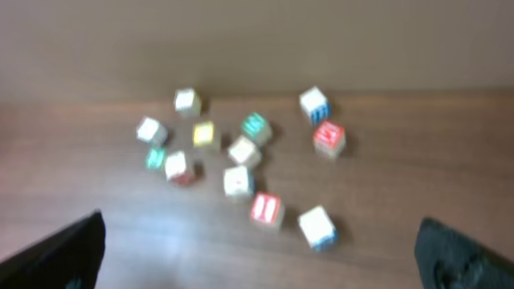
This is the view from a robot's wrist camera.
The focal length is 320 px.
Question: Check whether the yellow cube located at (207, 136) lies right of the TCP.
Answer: No

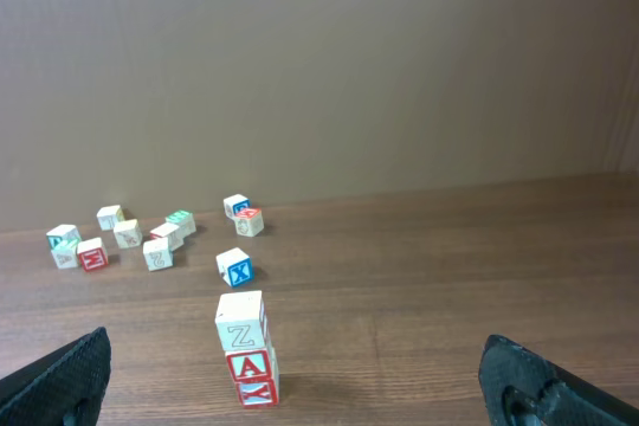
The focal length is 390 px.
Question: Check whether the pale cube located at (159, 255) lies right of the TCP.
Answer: No

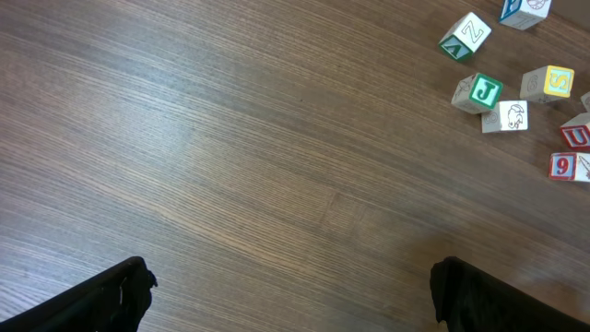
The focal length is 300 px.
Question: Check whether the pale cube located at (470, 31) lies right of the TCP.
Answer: Yes

